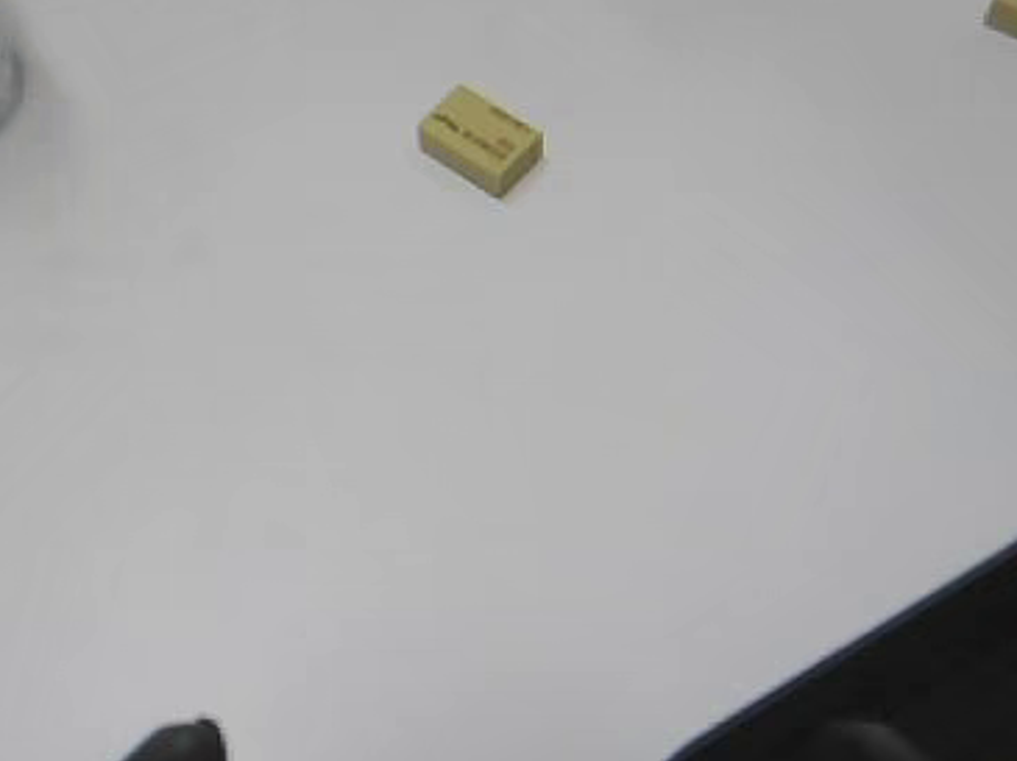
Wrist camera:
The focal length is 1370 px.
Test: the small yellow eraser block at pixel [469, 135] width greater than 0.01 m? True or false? True
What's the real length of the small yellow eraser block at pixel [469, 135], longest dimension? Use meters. 0.033
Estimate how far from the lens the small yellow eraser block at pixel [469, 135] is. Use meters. 0.402
